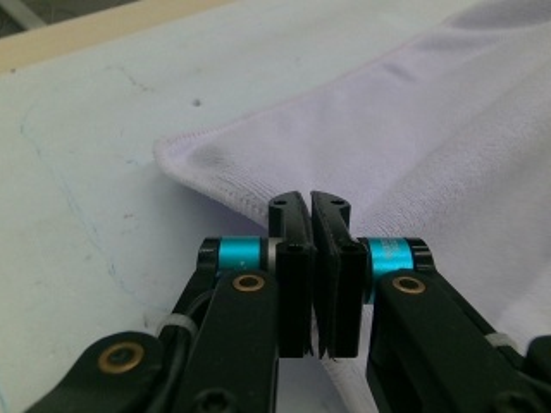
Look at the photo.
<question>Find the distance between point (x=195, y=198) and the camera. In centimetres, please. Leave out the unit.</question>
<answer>19.0</answer>
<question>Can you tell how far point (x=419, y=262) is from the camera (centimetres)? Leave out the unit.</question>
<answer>8.2</answer>
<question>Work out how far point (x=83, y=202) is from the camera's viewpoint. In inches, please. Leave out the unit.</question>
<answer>7.2</answer>
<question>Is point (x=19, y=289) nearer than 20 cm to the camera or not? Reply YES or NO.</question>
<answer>YES</answer>
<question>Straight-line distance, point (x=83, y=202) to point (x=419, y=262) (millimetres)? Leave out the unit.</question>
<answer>162</answer>
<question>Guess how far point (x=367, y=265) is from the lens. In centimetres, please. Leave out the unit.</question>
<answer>8.3</answer>
